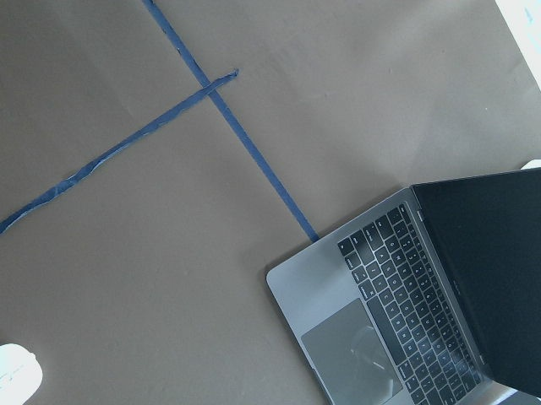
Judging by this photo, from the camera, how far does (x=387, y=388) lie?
1.574ft

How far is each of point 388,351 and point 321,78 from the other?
0.338 meters

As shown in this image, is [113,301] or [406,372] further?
[406,372]

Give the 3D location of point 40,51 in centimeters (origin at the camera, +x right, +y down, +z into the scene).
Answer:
(-21.2, -14.2, 36.0)

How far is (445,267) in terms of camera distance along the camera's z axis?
0.501 metres

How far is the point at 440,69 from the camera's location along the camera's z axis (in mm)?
502

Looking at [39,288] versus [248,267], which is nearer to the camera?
[39,288]

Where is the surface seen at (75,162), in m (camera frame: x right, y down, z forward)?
(-0.184, -0.040, 0.371)

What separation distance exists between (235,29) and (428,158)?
282 mm

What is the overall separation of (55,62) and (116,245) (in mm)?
180

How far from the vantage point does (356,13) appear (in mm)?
463

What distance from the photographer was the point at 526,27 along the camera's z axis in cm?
55.0

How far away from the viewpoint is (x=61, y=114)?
0.367 m

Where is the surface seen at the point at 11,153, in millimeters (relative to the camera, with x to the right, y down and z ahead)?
(-235, -47, 354)

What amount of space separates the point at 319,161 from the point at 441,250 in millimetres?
195

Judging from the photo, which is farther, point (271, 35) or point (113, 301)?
point (271, 35)

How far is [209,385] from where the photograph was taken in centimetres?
41.5

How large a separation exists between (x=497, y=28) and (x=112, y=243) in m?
0.559

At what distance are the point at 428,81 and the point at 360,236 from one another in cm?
21.8

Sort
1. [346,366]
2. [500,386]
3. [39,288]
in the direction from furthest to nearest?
1. [500,386]
2. [346,366]
3. [39,288]

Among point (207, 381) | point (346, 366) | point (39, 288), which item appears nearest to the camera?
point (39, 288)

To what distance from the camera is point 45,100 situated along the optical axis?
0.362m

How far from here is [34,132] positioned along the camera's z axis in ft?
1.181
